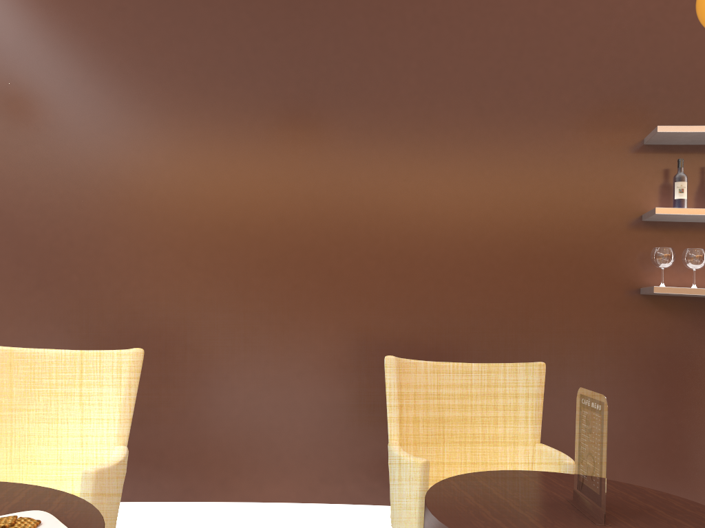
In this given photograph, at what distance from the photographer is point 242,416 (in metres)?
3.40

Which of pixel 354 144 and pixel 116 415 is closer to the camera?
pixel 116 415

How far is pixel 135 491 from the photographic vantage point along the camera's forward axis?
328 centimetres

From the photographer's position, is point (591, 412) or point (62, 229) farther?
point (62, 229)

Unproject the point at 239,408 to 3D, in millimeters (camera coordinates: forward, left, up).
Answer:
(3401, 631, -803)

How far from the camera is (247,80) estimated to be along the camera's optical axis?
3517mm

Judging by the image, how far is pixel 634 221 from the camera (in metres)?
3.50

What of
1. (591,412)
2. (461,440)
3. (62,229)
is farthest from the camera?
(62,229)

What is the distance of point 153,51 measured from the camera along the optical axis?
11.3 ft

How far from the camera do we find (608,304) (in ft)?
11.4

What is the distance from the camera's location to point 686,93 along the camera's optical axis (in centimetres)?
350

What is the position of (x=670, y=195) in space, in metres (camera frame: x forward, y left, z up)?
(3.48, -1.81, 0.39)

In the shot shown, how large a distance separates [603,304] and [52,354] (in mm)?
2831

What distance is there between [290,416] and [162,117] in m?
1.83

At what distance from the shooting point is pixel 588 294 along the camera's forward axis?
3506 mm

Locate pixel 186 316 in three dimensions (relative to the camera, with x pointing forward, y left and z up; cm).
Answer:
(338, 92, -29)

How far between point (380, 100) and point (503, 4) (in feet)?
3.13

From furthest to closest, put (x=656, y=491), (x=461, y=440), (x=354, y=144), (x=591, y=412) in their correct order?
(x=354, y=144) → (x=461, y=440) → (x=656, y=491) → (x=591, y=412)

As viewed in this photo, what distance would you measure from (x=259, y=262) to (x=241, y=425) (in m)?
0.91

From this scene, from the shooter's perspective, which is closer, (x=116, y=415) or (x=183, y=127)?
(x=116, y=415)

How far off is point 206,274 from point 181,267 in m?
0.14

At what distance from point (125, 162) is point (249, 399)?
1.48 m

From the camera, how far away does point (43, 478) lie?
7.43 ft
